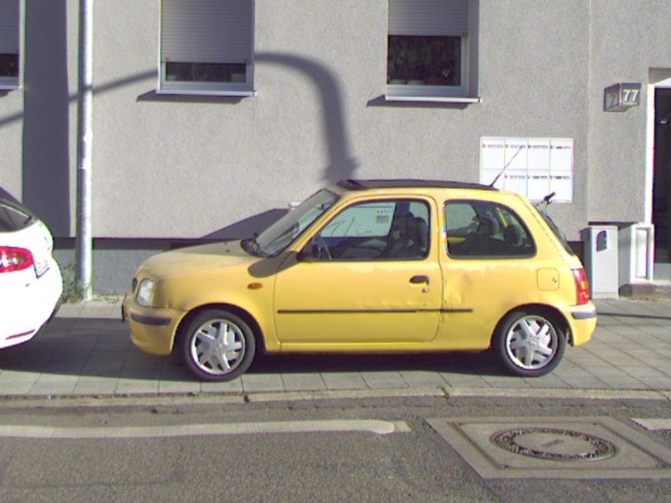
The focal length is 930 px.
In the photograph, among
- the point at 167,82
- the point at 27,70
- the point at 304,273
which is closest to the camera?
the point at 304,273

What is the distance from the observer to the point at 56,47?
9.61 metres

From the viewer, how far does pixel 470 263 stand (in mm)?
6970

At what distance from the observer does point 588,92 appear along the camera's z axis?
34.6 feet

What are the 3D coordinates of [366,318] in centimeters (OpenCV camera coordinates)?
(21, 46, 686)

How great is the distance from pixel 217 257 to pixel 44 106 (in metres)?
3.94

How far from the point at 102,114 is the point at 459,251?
4146 mm

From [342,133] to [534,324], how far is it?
3824 millimetres

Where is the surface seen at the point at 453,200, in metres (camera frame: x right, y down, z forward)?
(0.88, -0.38, 7.06)

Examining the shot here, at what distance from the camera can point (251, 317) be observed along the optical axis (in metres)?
6.75

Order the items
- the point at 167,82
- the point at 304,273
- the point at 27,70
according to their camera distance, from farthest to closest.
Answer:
the point at 167,82 > the point at 27,70 > the point at 304,273

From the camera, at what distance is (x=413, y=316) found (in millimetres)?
6893

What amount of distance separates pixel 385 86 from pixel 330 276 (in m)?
3.95

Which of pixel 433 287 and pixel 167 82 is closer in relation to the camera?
pixel 433 287

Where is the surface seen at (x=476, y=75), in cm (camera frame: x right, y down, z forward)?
(158, -191, 1048)

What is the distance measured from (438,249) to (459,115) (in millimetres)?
3741

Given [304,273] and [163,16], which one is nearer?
[304,273]

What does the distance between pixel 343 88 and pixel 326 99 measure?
0.21m

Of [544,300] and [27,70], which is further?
[27,70]

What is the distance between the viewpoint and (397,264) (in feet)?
22.6

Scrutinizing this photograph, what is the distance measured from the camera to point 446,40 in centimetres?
1079

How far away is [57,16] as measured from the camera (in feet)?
31.5

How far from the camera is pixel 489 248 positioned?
7563 mm
